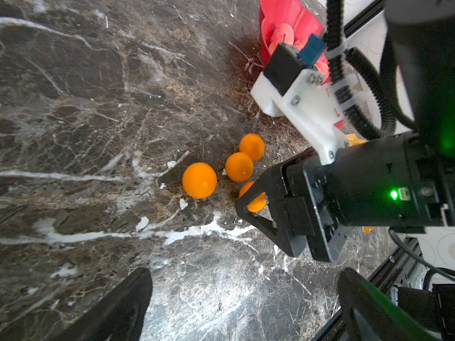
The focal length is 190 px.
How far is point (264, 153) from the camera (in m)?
0.281
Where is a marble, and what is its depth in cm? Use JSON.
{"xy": [112, 97], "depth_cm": 17.6}
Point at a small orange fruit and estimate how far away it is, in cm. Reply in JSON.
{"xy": [200, 175], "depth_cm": 17.9}
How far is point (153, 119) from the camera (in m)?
0.194
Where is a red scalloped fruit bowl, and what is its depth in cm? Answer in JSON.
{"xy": [279, 12], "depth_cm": 35.0}
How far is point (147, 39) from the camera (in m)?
0.212
